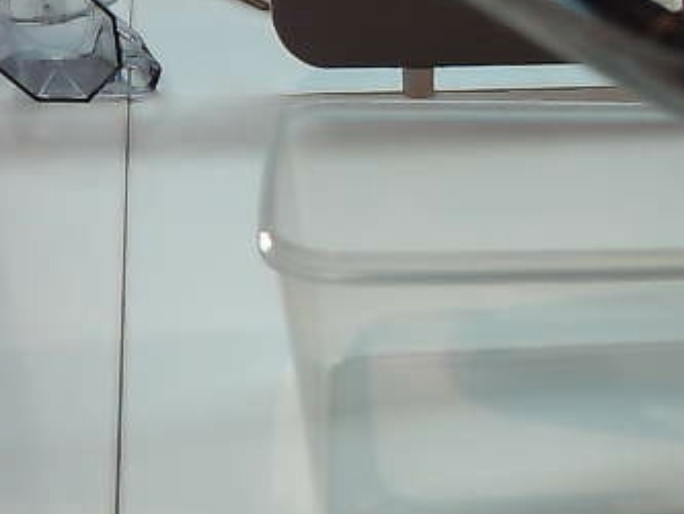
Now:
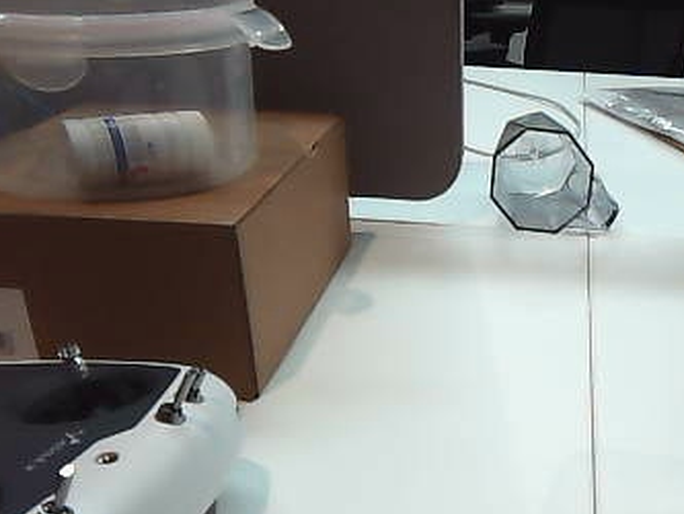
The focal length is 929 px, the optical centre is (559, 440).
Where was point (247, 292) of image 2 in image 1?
out of view
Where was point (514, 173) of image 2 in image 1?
[17, 34]
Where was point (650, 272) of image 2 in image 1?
[203, 136]
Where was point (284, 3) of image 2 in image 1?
out of view
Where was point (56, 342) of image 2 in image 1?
out of view
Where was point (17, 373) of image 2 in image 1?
out of view
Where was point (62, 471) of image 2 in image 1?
out of view
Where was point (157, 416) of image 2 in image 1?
out of view
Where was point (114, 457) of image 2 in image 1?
out of view
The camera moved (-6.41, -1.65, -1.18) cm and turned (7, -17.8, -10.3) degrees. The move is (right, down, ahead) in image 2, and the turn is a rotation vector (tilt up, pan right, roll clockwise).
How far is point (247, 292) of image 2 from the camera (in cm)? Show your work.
Match in image 1: out of view, so can't triangulate
Depth by eye ≈ 43.3 cm
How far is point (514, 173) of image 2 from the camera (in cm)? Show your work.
Match in image 1: (17, 34)
Lens distortion: small
With the camera's turn undone = (17, 34) rotated by (-7, 17.8, 10.3) degrees = (425, 145)
Parallax in x = 425 − 514 = -89 px
Pixels from centre = 425 − 559 = -134 px
Depth = (focal length × move right − pixels from centre × move ahead) ÷ parallax = (929 × (-6.41) − (-134) × (-1.18)) ÷ (-89) = (-5954.89 − 158.12) ÷ (-89) = -6113.01 ÷ (-89) = 68.7 cm
